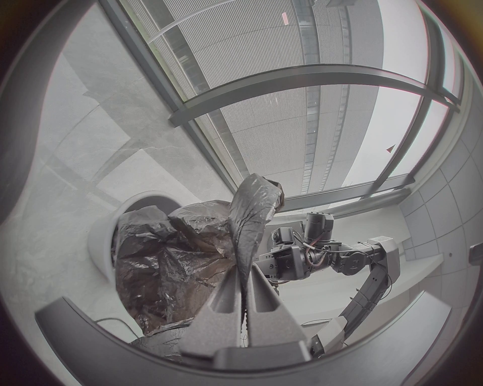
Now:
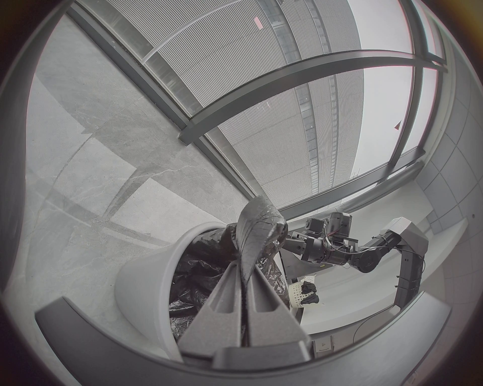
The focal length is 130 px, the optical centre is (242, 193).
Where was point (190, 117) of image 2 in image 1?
[184, 101]
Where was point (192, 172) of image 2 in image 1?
[175, 152]
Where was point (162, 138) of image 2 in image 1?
[153, 117]
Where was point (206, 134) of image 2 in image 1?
[196, 119]
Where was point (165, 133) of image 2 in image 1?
[156, 113]
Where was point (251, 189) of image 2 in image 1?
[233, 178]
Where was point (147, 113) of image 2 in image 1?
[143, 93]
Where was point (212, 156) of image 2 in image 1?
[199, 140]
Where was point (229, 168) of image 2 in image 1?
[213, 154]
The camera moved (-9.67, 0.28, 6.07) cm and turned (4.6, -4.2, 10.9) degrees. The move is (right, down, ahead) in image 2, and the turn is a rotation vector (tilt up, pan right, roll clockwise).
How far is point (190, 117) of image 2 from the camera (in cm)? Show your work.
Match in image 1: (184, 101)
Lens distortion: too large to triangulate
Depth ≈ 63.3 cm
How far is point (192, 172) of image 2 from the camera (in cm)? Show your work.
Match in image 1: (175, 152)
Lens distortion: too large to triangulate
Depth ≈ 59.5 cm
